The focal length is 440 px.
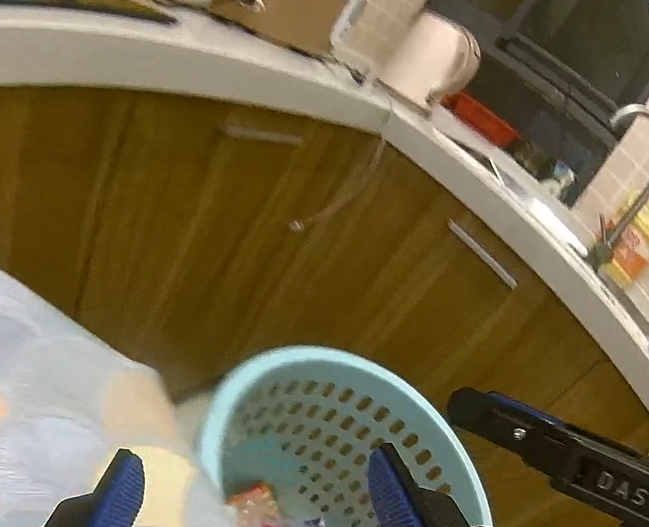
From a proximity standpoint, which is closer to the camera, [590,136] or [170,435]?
[170,435]

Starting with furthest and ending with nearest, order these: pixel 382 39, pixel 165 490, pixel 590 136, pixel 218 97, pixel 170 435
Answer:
pixel 382 39, pixel 590 136, pixel 218 97, pixel 170 435, pixel 165 490

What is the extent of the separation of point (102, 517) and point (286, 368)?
0.281m

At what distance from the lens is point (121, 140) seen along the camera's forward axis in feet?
1.280

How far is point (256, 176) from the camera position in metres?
0.599

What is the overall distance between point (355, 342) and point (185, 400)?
18.25 inches

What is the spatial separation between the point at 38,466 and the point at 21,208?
30.2 centimetres

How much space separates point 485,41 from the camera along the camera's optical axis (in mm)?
1150

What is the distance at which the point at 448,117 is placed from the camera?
1.143 metres

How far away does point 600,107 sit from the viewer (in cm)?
99.8

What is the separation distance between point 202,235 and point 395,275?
33.2cm

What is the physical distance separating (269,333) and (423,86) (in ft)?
2.157

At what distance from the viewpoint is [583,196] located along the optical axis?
103.0 centimetres

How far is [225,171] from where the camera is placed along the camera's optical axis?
21.44 inches

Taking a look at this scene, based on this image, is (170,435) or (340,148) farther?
(340,148)

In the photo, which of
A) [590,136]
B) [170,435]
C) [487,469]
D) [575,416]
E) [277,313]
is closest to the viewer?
[170,435]

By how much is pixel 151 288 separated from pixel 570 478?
1.898 ft

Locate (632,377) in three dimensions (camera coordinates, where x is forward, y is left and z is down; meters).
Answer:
(0.525, -0.471, 0.139)

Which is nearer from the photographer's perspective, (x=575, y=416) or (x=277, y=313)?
(x=575, y=416)

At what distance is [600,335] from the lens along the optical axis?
1.813 feet

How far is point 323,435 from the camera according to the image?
16.72 inches

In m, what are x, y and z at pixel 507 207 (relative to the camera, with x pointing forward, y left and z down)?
(0.616, -0.274, -0.092)

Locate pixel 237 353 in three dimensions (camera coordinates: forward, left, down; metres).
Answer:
(0.985, 0.201, 0.206)
